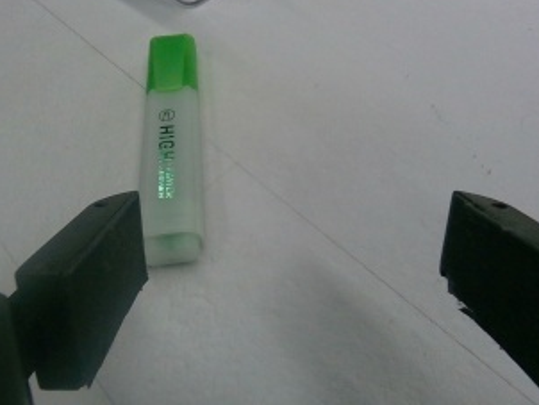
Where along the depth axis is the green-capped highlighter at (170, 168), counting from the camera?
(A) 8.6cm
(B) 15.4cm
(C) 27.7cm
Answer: (B) 15.4cm
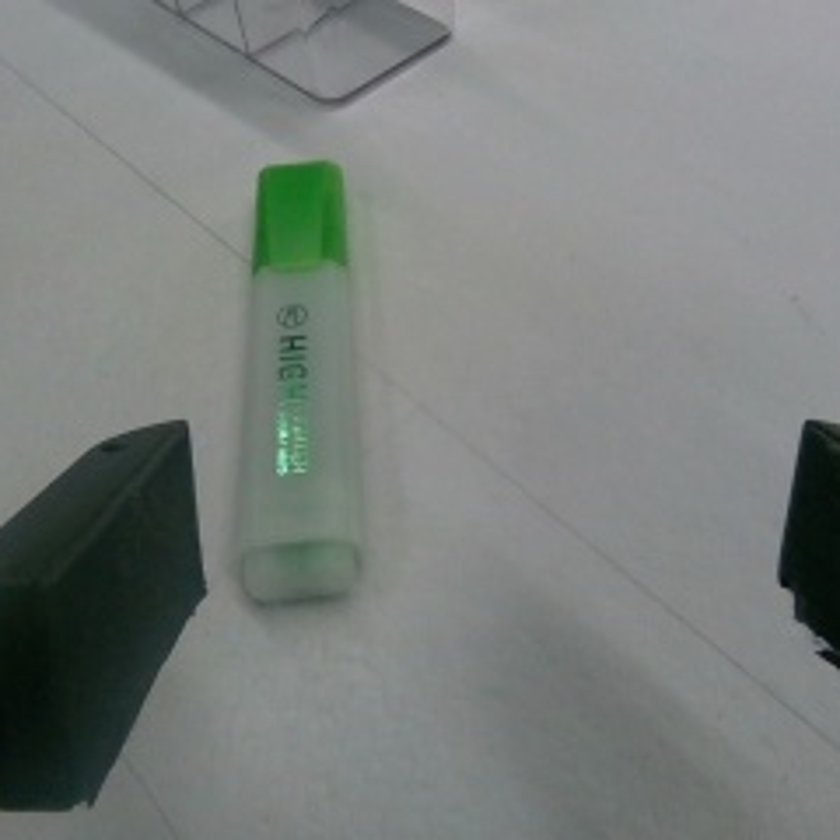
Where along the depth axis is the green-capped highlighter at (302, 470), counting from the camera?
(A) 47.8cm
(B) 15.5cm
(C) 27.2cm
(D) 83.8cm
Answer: (B) 15.5cm
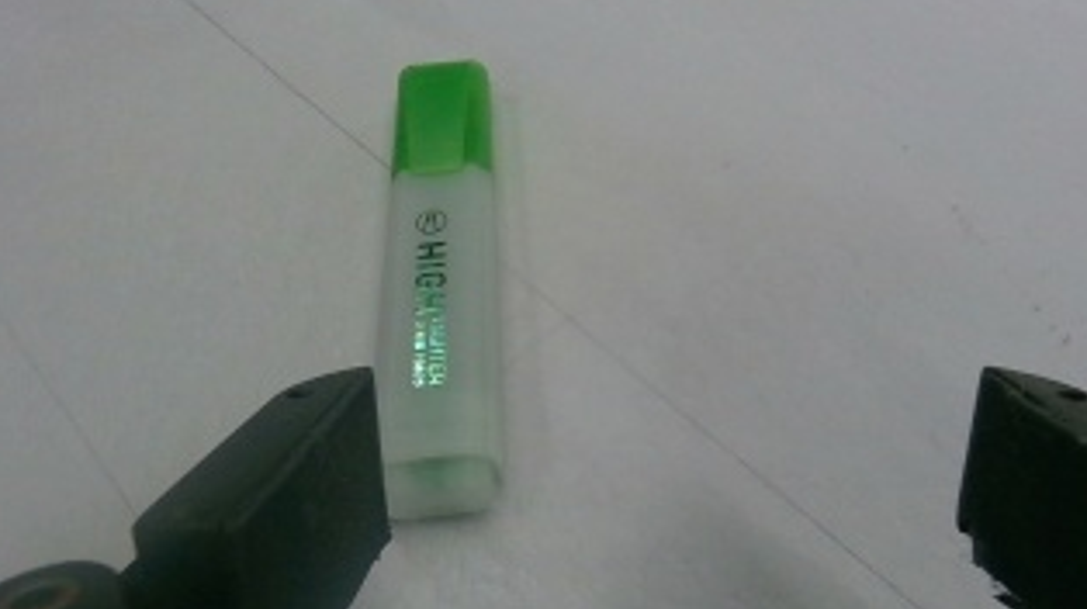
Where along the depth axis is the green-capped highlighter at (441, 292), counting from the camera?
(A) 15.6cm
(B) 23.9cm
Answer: (A) 15.6cm
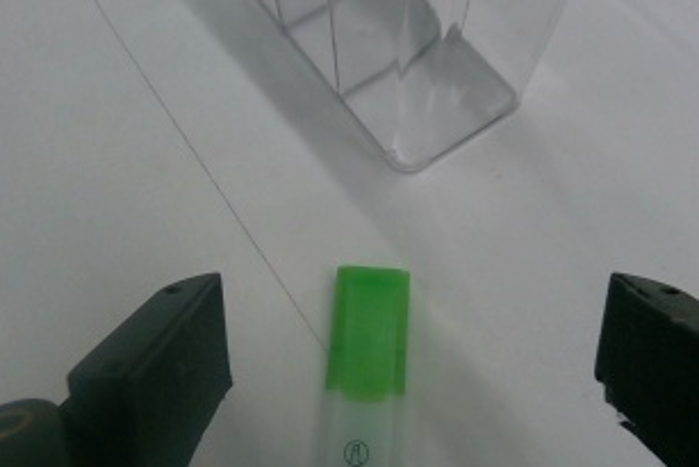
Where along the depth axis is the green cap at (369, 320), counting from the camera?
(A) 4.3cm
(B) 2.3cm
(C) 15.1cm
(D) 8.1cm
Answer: (C) 15.1cm
